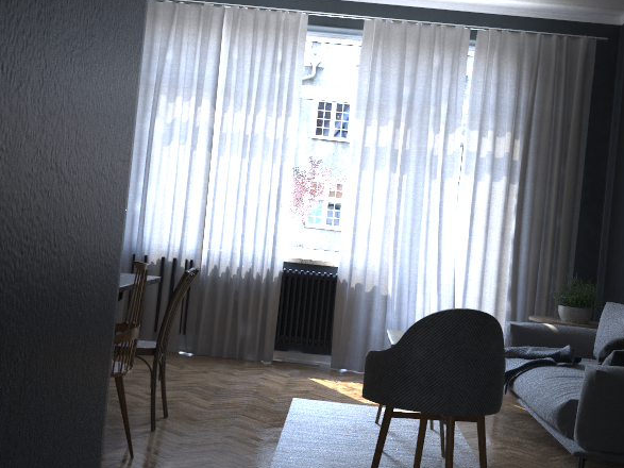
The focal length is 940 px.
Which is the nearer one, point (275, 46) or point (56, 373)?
point (56, 373)

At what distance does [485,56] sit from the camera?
7380 millimetres

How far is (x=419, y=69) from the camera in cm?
740

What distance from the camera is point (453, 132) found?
289 inches

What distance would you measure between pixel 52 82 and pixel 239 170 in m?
5.98

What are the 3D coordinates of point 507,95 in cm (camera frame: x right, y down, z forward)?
(153, -109, 737)

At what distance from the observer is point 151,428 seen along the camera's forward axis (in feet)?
15.5

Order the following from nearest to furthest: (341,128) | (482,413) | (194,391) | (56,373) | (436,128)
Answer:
(56,373)
(482,413)
(194,391)
(436,128)
(341,128)

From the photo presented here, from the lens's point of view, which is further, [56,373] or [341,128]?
[341,128]

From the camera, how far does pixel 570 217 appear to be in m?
7.32

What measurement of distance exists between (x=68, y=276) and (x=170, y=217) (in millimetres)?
5889

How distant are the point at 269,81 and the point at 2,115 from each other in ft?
20.5

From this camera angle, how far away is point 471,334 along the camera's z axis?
394 cm

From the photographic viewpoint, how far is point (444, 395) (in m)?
3.96

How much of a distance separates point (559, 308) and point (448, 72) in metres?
2.08

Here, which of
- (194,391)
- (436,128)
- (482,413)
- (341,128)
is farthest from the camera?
(341,128)

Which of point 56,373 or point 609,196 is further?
point 609,196

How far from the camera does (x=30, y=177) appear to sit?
4.65ft

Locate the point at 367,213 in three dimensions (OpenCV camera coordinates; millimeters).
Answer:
(435, -164, 7419)

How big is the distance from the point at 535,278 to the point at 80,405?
5899 mm

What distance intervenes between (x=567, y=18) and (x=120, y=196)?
20.6 feet

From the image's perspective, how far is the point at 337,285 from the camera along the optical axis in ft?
24.4

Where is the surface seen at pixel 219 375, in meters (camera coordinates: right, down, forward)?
(-0.64, 0.98, 6.57)
